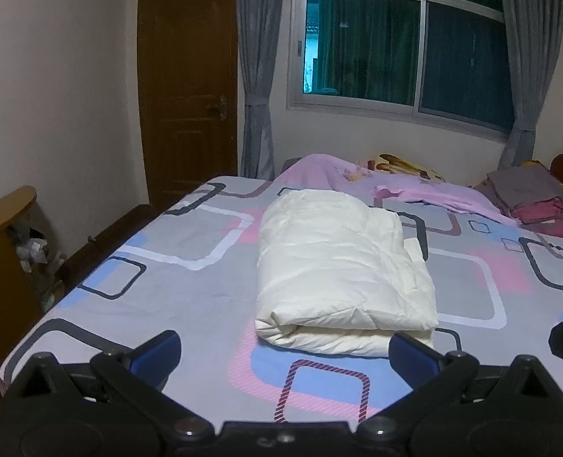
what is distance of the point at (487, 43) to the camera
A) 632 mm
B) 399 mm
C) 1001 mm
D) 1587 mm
D
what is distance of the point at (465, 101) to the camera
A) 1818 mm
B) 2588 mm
A
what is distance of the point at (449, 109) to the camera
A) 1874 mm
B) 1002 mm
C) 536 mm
A
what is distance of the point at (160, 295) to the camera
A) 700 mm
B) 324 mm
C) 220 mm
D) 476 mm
D
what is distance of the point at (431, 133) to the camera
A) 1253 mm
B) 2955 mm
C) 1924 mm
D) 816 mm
C
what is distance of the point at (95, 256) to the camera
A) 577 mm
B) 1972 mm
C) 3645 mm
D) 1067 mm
B
